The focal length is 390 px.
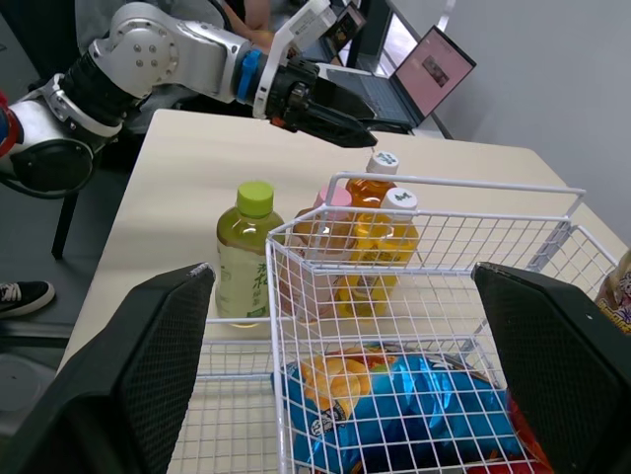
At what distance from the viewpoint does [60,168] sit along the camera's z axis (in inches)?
13.30

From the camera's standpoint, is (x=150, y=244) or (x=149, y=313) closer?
(x=149, y=313)

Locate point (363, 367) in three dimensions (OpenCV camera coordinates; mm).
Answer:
(32, 89, 269)

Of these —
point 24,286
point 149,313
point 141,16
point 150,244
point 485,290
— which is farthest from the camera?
point 24,286

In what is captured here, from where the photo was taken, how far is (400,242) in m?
0.34

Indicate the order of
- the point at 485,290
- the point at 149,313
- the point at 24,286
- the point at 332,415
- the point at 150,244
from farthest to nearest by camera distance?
the point at 24,286, the point at 150,244, the point at 332,415, the point at 485,290, the point at 149,313

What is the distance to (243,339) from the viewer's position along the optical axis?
1.233 ft

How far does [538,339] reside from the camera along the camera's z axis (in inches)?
2.93

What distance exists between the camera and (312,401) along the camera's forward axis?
254 mm

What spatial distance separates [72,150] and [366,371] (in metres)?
0.31

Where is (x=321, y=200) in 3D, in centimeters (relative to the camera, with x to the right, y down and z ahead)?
(0.4, -3.1, 31.4)

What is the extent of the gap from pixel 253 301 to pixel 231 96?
189mm

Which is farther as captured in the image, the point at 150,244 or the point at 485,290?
the point at 150,244

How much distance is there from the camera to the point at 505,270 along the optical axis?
91 millimetres

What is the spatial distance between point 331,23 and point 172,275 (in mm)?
298

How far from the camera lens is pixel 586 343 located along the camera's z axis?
6.2cm

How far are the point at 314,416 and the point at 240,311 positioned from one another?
146 mm

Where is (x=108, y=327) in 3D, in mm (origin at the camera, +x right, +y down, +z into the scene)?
(-35, 15, 65)

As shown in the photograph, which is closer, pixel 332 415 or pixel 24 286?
pixel 332 415

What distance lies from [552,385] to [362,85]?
1213 millimetres

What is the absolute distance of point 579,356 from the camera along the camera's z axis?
0.06m

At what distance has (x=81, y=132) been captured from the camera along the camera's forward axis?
13.34 inches
